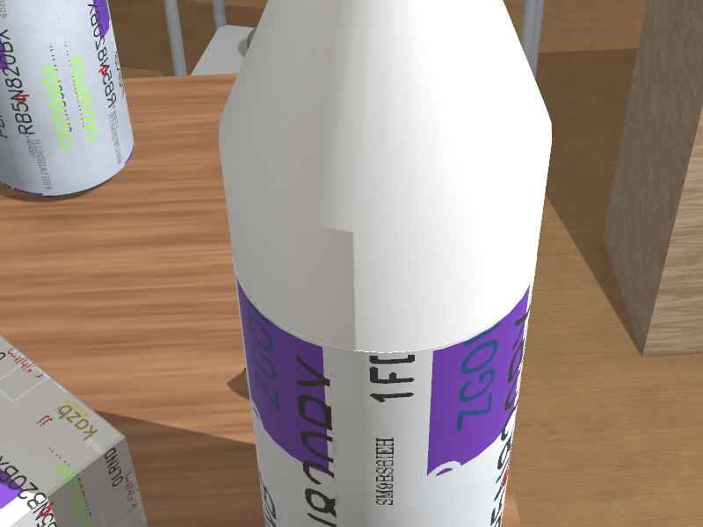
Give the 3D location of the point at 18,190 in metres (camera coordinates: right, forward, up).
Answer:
(-0.157, 0.523, 0.035)

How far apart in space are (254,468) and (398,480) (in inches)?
5.42

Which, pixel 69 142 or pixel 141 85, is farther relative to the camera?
pixel 141 85

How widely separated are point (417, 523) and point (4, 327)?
0.239 metres

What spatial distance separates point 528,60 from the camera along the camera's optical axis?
5.058ft

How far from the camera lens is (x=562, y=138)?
2.060 meters

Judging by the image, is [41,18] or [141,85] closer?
[41,18]

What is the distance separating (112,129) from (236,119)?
29.3 centimetres

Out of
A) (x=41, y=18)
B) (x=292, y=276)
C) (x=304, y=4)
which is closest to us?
(x=304, y=4)

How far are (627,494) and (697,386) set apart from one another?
0.231 meters

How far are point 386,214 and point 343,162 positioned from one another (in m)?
0.014

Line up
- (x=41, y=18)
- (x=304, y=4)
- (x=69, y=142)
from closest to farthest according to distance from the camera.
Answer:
(x=304, y=4)
(x=41, y=18)
(x=69, y=142)

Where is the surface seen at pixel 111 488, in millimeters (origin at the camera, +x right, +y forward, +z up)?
(-73, 336, -68)

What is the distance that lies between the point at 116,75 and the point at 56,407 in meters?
0.218

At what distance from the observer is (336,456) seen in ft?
0.920

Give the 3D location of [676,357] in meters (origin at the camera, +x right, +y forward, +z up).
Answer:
(0.486, 1.660, -0.140)

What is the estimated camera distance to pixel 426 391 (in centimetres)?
26.2

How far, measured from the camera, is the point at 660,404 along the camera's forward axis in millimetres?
1594

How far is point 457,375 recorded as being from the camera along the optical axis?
26.2 centimetres

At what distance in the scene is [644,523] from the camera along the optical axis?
1.448 m

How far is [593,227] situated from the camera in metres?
1.875

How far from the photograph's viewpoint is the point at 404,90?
21.6cm
